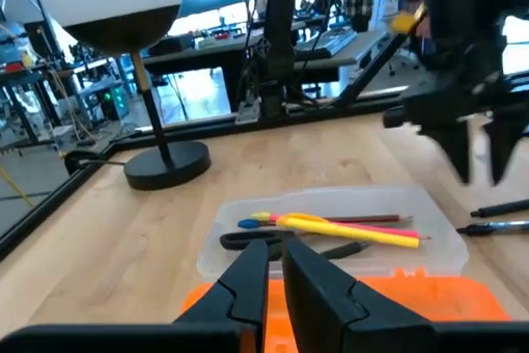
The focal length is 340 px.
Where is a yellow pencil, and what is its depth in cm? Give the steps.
Position in the image: (312, 226)
Edge pixels: (277, 220), (419, 244)
Span in pixels = √((419 - 277)² + (244 - 220)²) = 144 px
Physical span ≈ 13.4 cm
Distance = focal length · physical span / span in pixels = 340 · 13.4 / 144 = 31.6 cm
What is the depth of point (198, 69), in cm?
111.2
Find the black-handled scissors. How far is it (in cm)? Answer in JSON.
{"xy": [233, 240], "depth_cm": 34.4}
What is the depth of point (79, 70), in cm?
379.3
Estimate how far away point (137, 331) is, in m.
0.036
